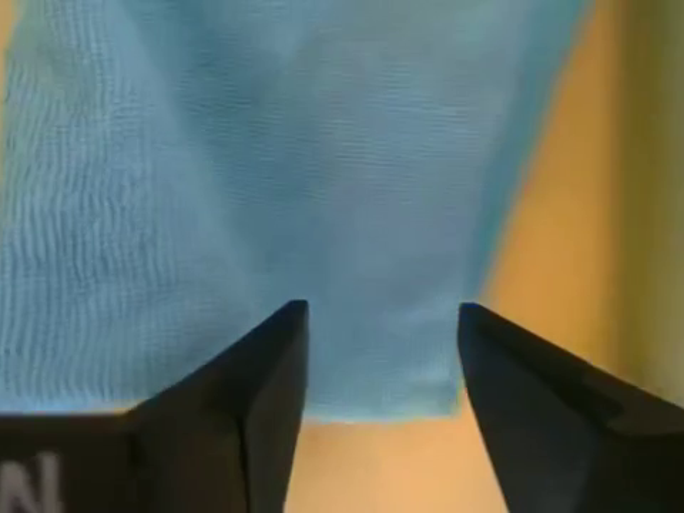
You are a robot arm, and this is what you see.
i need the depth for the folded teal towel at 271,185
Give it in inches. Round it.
6
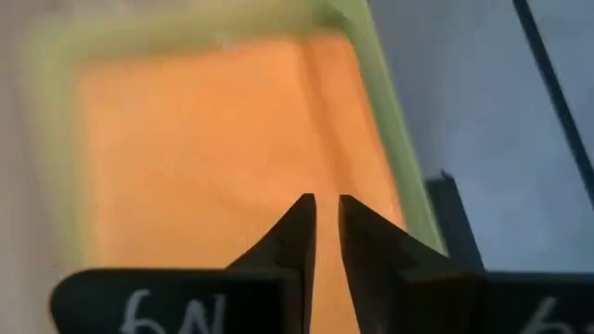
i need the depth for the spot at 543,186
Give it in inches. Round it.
10
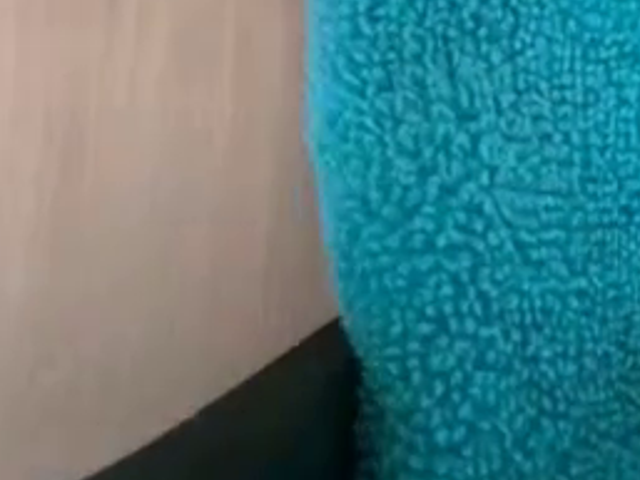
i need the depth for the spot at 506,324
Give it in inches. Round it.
4
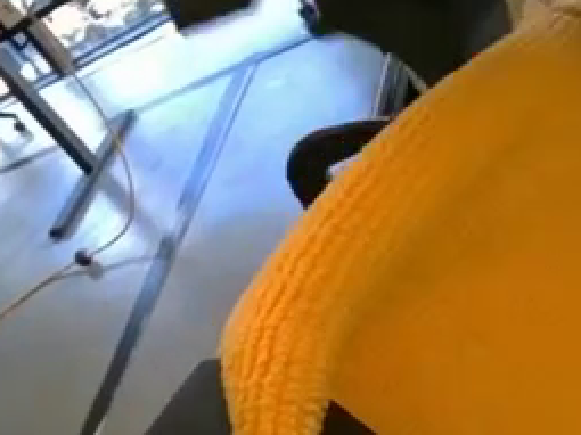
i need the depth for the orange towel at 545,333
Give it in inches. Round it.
6
